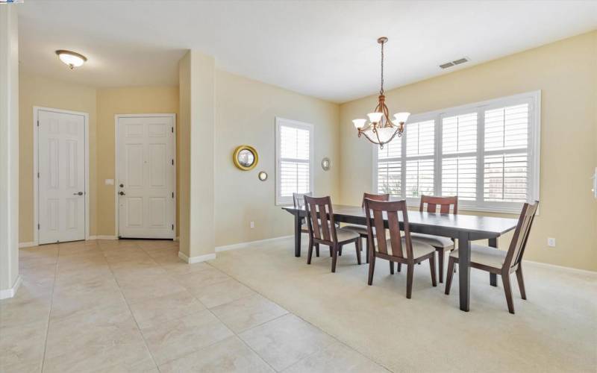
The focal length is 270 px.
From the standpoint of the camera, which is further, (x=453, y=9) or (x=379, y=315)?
(x=453, y=9)

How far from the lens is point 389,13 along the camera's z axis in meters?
2.80

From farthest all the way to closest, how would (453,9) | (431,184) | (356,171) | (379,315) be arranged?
1. (356,171)
2. (431,184)
3. (453,9)
4. (379,315)

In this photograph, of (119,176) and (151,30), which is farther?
(119,176)

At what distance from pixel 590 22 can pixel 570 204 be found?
2.03m

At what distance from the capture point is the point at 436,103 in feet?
14.6

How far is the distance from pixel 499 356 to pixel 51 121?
656cm

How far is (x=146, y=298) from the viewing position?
254 cm

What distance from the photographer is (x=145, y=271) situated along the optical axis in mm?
3270

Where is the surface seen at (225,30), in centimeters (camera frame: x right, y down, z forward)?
(-84, -181, 314)

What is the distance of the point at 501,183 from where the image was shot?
379cm

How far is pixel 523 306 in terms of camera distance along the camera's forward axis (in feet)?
7.72

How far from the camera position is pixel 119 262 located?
11.8 ft

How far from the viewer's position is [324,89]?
5102mm

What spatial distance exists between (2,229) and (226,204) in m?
2.46

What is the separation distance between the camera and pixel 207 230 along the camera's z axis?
381 cm

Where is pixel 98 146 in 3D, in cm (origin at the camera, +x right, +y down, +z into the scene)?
(-369, -74, 501)

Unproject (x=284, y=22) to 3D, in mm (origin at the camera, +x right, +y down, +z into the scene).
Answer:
(-151, -1796, 2971)

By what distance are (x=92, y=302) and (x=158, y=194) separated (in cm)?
286

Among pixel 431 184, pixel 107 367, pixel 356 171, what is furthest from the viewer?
pixel 356 171

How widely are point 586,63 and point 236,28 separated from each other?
4.08 m

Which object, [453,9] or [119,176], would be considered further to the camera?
[119,176]

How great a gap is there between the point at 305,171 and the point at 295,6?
3.17 meters
